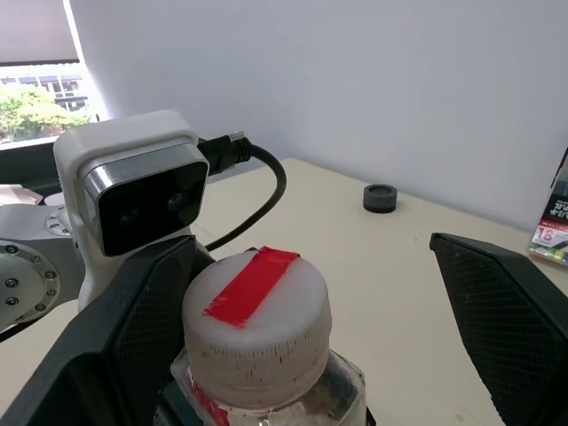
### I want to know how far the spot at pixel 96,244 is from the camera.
It's about 5.2 in away.

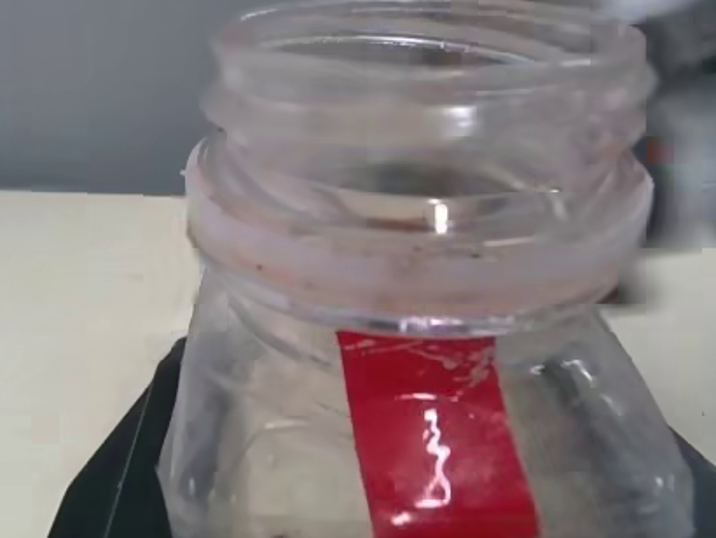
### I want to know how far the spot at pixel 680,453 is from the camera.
It's about 2.9 in away.

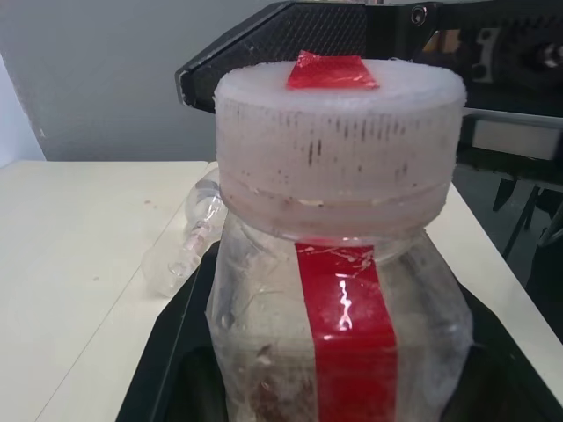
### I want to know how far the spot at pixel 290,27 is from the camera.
It's about 3.3 in away.

